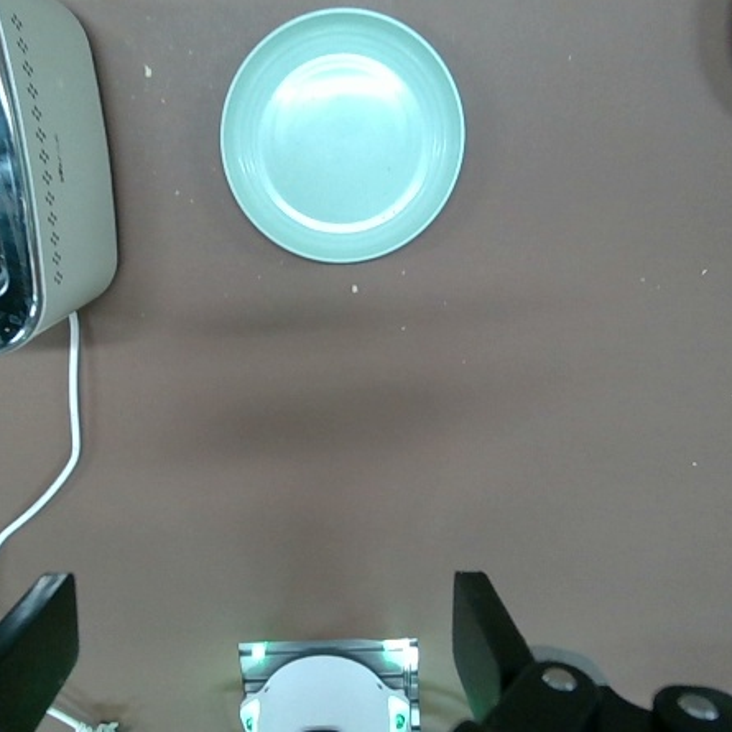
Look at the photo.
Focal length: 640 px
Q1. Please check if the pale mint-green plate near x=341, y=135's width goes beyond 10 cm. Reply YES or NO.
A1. YES

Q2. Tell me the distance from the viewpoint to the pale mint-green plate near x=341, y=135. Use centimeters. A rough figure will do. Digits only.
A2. 53

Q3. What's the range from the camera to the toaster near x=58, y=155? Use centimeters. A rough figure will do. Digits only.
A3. 43

